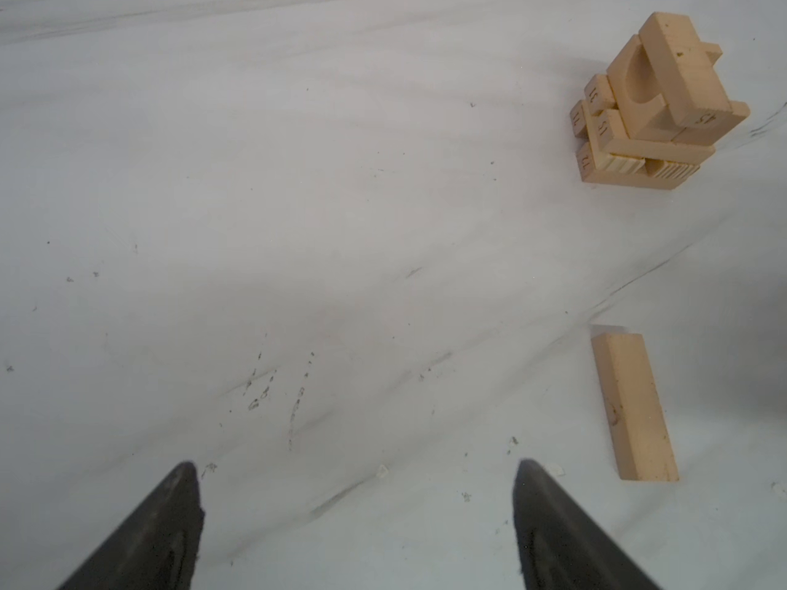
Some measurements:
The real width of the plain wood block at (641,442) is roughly 1 inch.
